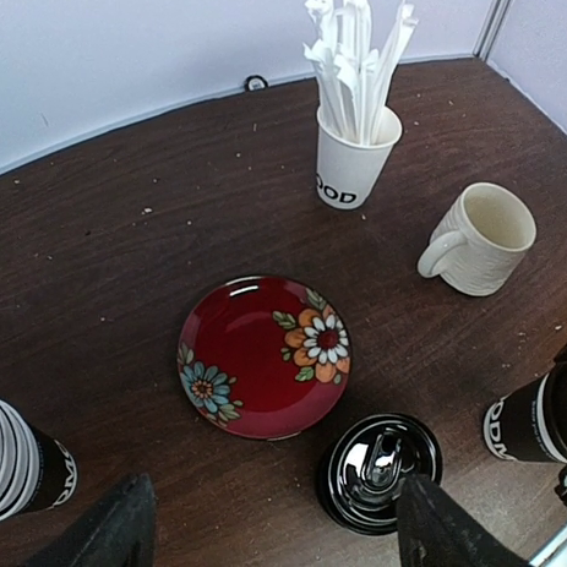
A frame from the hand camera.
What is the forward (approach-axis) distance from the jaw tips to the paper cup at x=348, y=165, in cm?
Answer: Looks like 35.6 cm.
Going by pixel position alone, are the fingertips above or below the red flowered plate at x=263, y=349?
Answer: In the image, the fingertips are below the red flowered plate at x=263, y=349.
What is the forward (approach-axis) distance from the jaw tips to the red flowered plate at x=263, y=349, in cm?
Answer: Looks like 25.6 cm.
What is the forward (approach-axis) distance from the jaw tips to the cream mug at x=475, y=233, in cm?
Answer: Looks like 28.8 cm.
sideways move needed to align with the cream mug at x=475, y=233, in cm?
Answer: Close to 19.0 cm right.
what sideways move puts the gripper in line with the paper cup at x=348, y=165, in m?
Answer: Maybe 0.072 m right.
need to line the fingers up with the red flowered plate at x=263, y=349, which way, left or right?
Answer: Pretty sure it's left.
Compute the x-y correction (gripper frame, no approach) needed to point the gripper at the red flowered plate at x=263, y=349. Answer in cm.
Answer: It's 1.2 cm left and 12.3 cm down in the gripper's frame.
